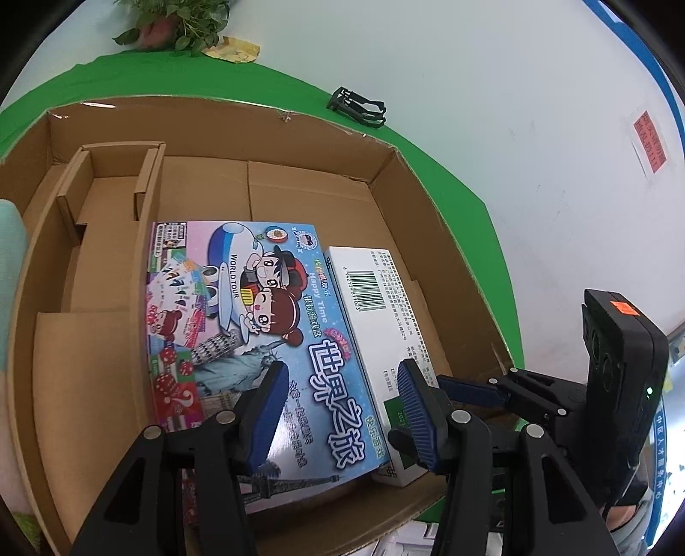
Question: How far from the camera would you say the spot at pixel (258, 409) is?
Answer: 8.1 cm

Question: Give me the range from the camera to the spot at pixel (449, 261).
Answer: 24.4 cm

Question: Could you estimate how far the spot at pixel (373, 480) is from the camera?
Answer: 15.2 cm

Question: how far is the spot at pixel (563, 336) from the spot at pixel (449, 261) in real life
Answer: 137.5 cm

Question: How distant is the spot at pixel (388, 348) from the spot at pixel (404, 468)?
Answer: 8.3 cm

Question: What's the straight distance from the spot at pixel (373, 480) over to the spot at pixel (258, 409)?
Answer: 12.5 cm

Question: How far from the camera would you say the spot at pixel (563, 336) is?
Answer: 104.1 cm

